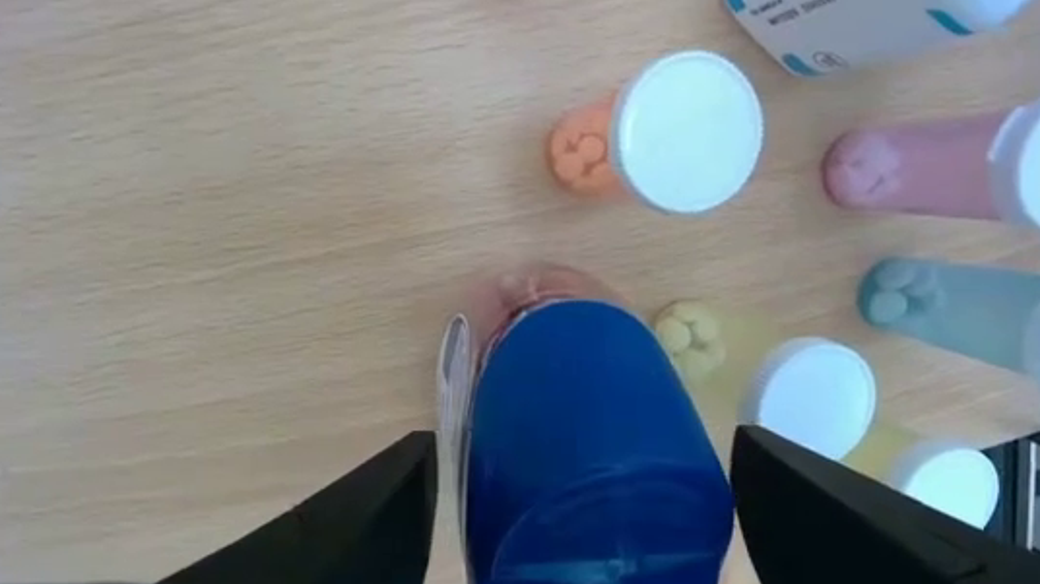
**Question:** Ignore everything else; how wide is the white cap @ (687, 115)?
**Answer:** 2.6 cm, roughly.

